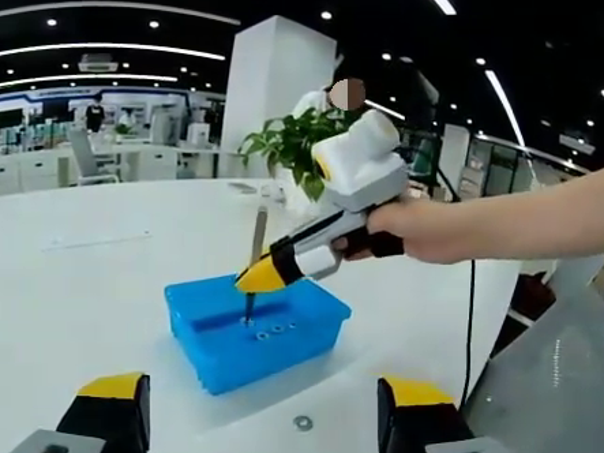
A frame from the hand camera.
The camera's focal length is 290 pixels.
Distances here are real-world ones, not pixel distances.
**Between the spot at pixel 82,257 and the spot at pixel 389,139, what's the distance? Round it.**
49 cm.

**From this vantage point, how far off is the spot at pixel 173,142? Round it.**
311 cm.

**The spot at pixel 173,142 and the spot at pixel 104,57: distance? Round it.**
296 cm.

